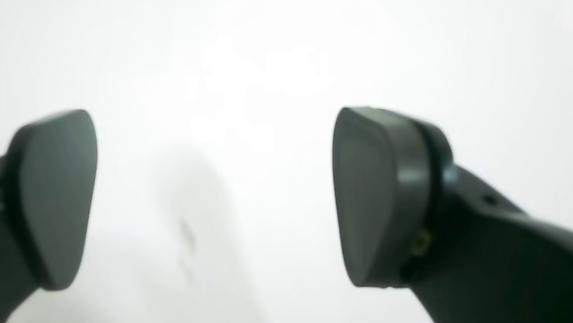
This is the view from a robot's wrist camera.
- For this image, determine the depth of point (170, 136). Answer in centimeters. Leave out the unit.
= 22.0
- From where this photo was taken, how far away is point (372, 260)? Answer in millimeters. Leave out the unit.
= 86
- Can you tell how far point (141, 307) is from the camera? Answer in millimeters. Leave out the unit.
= 183
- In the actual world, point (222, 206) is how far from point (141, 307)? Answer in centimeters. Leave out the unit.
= 5.9
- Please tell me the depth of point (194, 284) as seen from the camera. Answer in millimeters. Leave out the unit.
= 188
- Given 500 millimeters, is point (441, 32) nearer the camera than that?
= Yes
